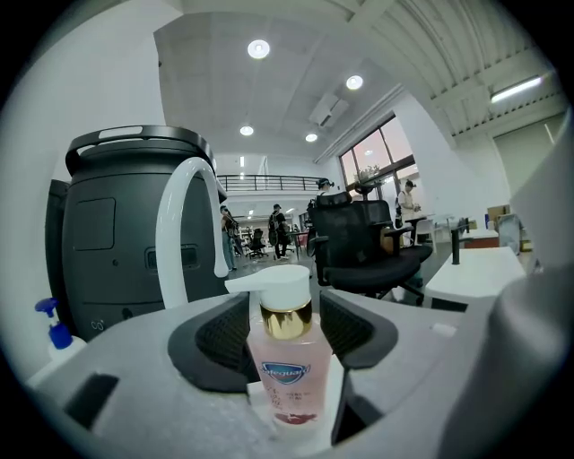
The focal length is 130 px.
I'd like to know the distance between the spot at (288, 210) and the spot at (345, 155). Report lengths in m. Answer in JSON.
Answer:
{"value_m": 3.861}
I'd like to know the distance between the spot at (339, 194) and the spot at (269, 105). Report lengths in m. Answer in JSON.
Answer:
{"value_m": 4.773}
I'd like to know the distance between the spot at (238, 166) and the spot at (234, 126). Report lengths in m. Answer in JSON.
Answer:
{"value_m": 1.698}
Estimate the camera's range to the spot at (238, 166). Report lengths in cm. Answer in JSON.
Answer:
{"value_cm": 559.9}
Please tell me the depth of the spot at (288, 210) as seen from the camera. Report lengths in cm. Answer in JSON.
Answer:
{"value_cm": 603.6}
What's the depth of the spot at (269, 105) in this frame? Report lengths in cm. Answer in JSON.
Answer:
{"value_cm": 381.0}
